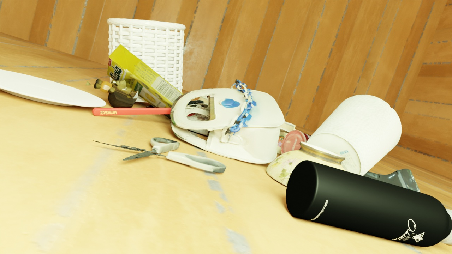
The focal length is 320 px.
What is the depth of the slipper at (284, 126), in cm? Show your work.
Opposite edges: (199, 99), (295, 129)
Real size across the view ≈ 23.8 cm
Size in the image = √((295 - 199)² + (129 - 99)²) = 101 px
Distance from the camera = focal length · real size / size in the image = 320 · 23.8 / 101 = 75.4 cm
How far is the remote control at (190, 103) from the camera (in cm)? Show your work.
Opposite edges: (147, 106), (203, 102)
Real size across the view ≈ 13.7 cm
Size in the image = √((203 - 147)² + (106 - 102)²) = 56 px
Distance from the camera = focal length · real size / size in the image = 320 · 13.7 / 56 = 78.3 cm
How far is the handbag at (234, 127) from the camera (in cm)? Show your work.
Opposite edges: (170, 121), (284, 121)
Real size across the view ≈ 20.8 cm
Size in the image = 284 - 170 = 114 px
Distance from the camera = focal length · real size / size in the image = 320 · 20.8 / 114 = 58.4 cm
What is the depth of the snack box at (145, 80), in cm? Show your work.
Opposite edges: (109, 55), (172, 105)
Real size across the view ≈ 17.2 cm
Size in the image = √((172 - 109)² + (105 - 55)²) = 80 px
Distance from the camera = focal length · real size / size in the image = 320 · 17.2 / 80 = 68.8 cm
